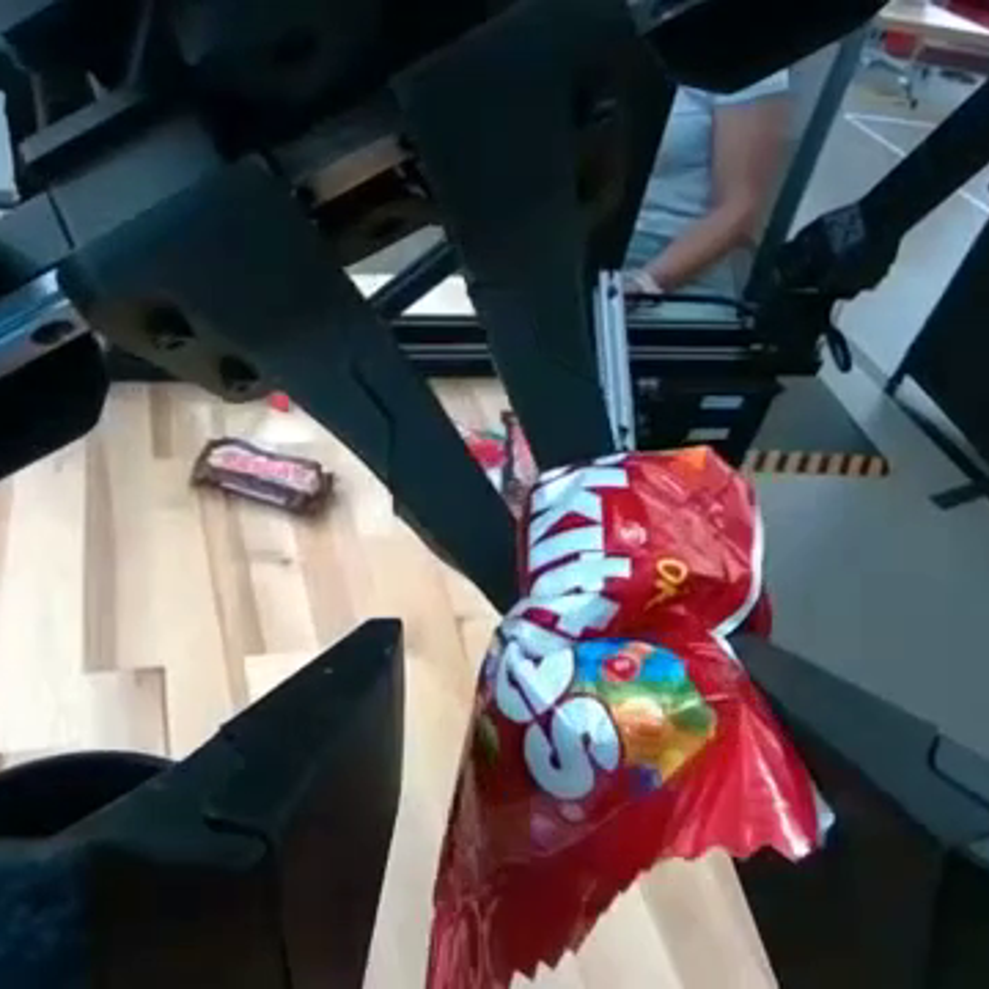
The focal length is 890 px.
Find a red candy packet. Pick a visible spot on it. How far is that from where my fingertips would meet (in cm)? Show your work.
Where the fingertips would meet: at (554, 658), depth ≈ 11.0 cm
Red candy packet: at (633, 767), depth ≈ 8.5 cm
Ahead = object depth - fingertip depth = 8.5 - 11.0 = -2.5 cm
Right of the fingertips ≈ 0.5 cm
Down from the fingertips ≈ 0.6 cm
Distance = √(ahead² + right² + down²) = √((-2.5)² + 0.5² + 0.6²) = 2.6 cm
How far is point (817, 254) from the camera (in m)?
0.831
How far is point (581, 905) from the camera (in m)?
0.088
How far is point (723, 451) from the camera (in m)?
0.932
